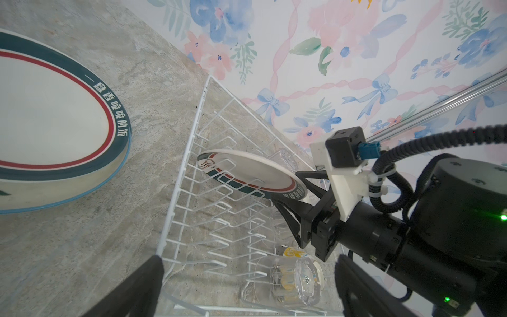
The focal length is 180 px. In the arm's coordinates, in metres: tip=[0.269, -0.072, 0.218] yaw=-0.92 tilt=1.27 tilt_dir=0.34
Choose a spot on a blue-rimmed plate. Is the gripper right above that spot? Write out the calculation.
Blue-rimmed plate: at (66, 123)
Spot straight below the gripper: (123, 294)
Gap right in the image: about -0.134 m
Gap up in the image: about 0.159 m
Image right, in the arm's axes = (cos(yaw), sin(yaw)) = (cos(-0.92), sin(-0.92)) = (0.606, -0.796)
Image up, in the arm's axes = (-sin(yaw), cos(yaw)) = (0.796, 0.606)
Move = gap right * image right + gap up * image up = -0.134 * (0.606, -0.796) + 0.159 * (0.796, 0.606) = (0.045, 0.203) m
Target = tip + move = (0.269, -0.072) + (0.045, 0.203) = (0.314, 0.131) m
Length of the move = sqrt(0.045^2 + 0.203^2) = 0.208 m
Lined up (within 0.02 m)? 0.208 >= 0.02, so no
